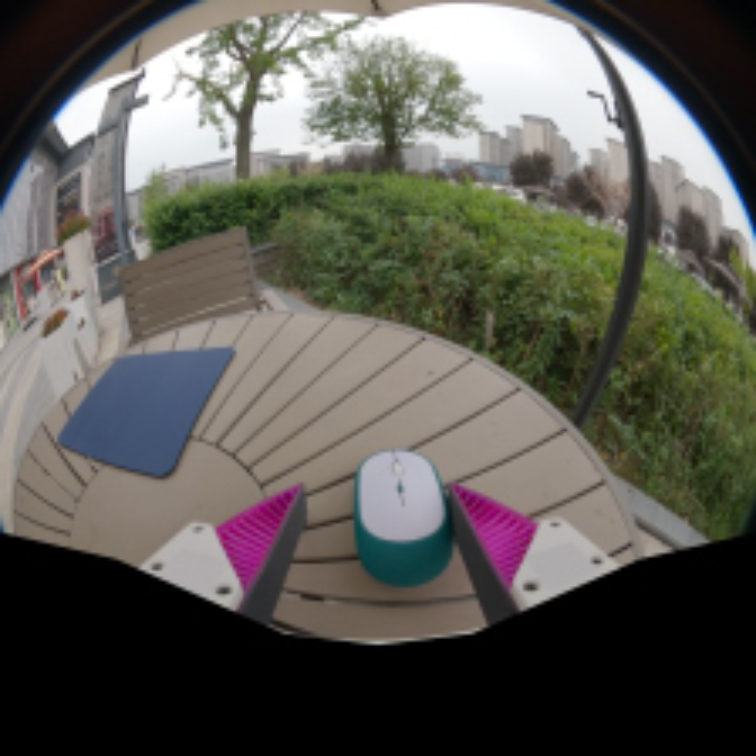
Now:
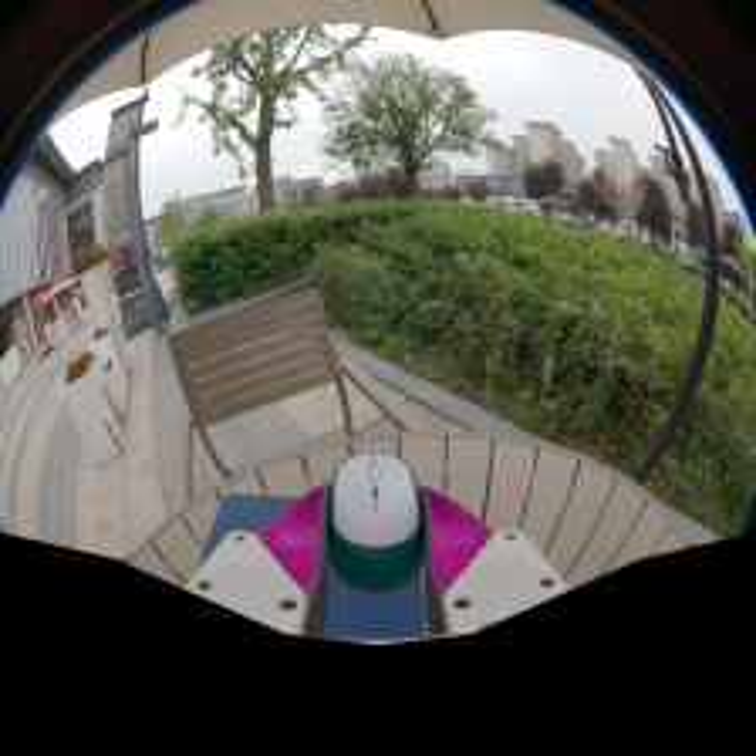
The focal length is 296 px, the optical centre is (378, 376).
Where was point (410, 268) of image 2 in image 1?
[367, 231]
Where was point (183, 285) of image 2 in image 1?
[156, 248]
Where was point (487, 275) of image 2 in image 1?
[435, 235]
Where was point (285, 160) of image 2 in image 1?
[266, 132]
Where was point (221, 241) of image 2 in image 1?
[192, 205]
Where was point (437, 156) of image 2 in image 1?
[421, 137]
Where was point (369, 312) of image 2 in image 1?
[322, 271]
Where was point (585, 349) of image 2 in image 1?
[527, 305]
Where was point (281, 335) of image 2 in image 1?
[211, 267]
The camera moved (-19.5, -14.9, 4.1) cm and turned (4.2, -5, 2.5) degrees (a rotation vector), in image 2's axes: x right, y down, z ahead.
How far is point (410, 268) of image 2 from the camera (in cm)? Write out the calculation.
Same point in image 1: (367, 231)
Lens distortion: too large to triangulate
Depth by eye ≈ 222.0 cm
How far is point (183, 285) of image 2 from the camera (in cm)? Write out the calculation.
Same point in image 1: (156, 248)
Lens distortion: too large to triangulate
Depth by eye ≈ 243.1 cm
